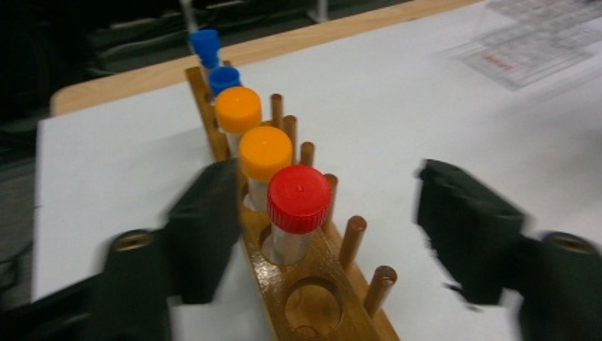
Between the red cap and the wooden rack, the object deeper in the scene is the wooden rack.
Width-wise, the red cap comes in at 0.019 m.
